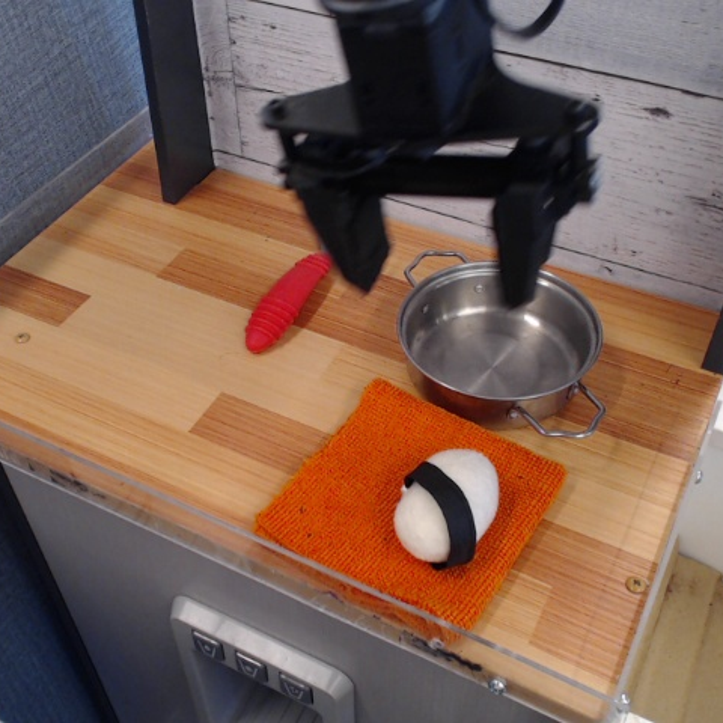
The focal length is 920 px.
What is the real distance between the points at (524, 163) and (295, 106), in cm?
7.4
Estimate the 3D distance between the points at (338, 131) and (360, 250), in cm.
4.9
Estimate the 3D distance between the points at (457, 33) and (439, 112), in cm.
2.1
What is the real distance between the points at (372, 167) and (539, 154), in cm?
5.3
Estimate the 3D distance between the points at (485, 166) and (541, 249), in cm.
3.0
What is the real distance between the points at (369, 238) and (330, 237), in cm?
1.8
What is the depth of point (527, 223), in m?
0.267
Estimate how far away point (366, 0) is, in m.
0.225
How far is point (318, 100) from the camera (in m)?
0.284
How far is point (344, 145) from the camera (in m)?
0.296
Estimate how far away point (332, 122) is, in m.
0.274
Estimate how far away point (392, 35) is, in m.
0.237
